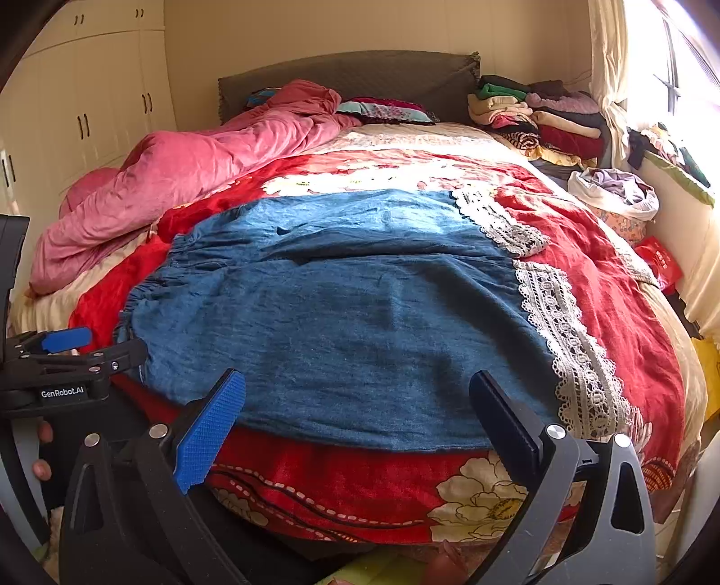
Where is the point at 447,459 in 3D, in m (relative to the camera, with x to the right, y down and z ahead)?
(0.061, 0.111, 0.156)

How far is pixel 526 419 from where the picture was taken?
70 millimetres

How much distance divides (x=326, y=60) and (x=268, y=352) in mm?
2284

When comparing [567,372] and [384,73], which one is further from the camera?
[384,73]

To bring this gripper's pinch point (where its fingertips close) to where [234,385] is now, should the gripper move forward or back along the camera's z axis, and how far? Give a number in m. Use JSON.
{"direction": "back", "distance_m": 0.029}

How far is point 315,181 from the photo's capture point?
500 millimetres

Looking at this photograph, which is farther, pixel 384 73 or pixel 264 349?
pixel 384 73

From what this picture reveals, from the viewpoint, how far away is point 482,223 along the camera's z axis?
1.201ft

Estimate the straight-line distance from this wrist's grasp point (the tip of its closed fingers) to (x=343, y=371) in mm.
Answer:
71

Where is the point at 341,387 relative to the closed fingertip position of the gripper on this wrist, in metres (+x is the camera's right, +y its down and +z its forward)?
(-0.012, 0.028, 0.058)

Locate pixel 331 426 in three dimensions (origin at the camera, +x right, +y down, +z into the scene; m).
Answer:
(-0.017, 0.087, 0.168)

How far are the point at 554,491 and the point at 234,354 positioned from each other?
0.232m

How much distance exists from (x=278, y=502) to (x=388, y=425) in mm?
106

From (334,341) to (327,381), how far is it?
0.035 m

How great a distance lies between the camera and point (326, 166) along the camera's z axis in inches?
24.34

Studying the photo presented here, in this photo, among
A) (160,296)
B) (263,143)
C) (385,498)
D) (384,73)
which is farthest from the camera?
(384,73)

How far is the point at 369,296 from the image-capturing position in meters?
0.244

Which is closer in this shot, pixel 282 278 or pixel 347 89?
pixel 282 278

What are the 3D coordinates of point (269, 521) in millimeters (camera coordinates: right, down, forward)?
(-70, 180, 156)

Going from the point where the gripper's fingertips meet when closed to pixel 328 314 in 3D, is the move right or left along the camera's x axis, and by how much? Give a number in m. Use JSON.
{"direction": "left", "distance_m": 0.026}

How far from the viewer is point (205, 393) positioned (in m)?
0.189

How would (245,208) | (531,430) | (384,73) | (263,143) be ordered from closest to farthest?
1. (531,430)
2. (245,208)
3. (263,143)
4. (384,73)

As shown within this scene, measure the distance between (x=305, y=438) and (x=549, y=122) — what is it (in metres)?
1.914

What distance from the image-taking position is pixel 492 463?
15.0 centimetres

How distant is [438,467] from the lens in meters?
0.155

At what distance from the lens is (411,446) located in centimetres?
15.9

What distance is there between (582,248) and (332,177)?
47.6 centimetres
